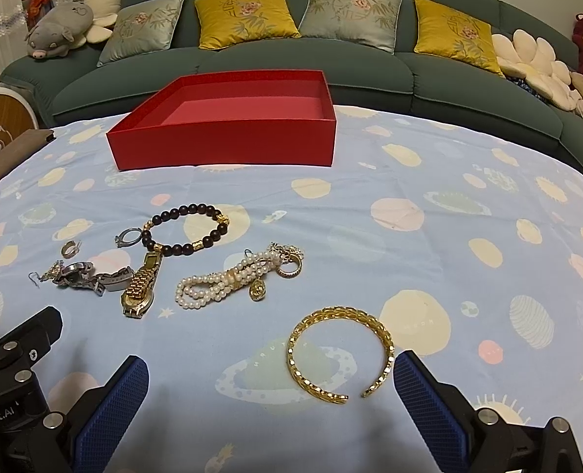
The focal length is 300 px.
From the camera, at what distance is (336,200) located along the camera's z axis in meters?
0.250

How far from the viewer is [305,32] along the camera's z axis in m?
1.076

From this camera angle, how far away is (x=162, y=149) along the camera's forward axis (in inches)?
10.92

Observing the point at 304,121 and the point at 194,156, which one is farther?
the point at 194,156

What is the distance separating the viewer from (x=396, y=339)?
0.517 ft

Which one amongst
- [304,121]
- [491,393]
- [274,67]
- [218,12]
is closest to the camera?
[491,393]

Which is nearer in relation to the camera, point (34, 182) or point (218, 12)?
point (34, 182)

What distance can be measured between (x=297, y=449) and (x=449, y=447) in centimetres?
8.0

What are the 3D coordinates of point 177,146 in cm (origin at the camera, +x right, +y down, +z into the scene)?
(-11.1, -9.2, 27.6)

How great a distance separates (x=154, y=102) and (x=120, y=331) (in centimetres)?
32.7

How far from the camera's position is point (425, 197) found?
10.20 inches

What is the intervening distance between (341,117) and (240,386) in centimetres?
36.4

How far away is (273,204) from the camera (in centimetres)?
24.4

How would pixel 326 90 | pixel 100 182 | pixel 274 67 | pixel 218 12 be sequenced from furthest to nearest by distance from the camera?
1. pixel 218 12
2. pixel 274 67
3. pixel 326 90
4. pixel 100 182

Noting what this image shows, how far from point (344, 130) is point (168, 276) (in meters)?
0.276

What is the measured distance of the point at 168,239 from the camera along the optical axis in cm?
21.5

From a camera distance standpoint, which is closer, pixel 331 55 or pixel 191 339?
pixel 191 339

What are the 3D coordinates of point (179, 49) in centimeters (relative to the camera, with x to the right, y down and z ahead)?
(-43.5, -78.5, 100.5)

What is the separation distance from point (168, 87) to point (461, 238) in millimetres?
430

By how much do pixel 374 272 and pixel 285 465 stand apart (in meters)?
0.131

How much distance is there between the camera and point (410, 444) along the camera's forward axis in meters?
0.113

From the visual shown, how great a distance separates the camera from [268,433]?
120 millimetres

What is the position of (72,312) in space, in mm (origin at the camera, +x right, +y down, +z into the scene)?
(-151, 49, 162)
